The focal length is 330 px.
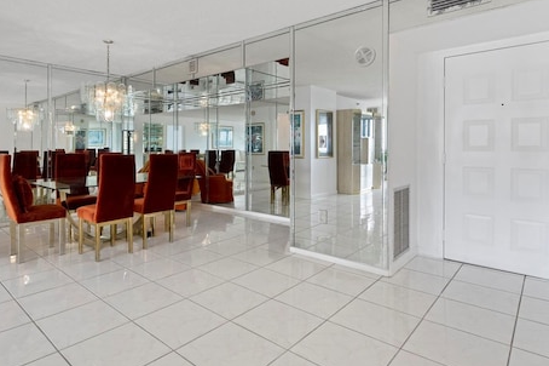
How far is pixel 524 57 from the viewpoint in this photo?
132 inches

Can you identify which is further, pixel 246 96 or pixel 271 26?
pixel 246 96

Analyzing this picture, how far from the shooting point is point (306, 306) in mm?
2662

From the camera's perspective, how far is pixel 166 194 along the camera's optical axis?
12.9 ft

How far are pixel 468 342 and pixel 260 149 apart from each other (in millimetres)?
3994

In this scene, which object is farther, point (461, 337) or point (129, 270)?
point (129, 270)

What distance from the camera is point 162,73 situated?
5.97m

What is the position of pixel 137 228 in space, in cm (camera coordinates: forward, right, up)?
(445, -192, -62)

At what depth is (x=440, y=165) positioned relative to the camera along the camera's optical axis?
388 centimetres

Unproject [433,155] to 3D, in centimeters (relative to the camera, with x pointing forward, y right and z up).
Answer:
(391, 170, 32)

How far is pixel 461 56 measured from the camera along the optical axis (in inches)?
143

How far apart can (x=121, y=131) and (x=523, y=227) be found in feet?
20.9

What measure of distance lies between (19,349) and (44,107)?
198 inches

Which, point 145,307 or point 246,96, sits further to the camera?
point 246,96

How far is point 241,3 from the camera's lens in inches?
128

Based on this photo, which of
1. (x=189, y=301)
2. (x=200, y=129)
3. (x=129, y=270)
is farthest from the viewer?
(x=200, y=129)

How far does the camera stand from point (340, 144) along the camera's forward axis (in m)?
5.48

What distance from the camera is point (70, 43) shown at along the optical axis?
415 cm

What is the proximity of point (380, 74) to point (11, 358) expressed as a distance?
3.61 meters

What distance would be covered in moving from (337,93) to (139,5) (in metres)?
2.69

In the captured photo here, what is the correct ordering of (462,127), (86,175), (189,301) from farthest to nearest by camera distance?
(86,175) → (462,127) → (189,301)

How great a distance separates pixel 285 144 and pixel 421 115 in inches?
84.4

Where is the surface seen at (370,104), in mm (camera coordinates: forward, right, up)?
(3583, 977, 834)
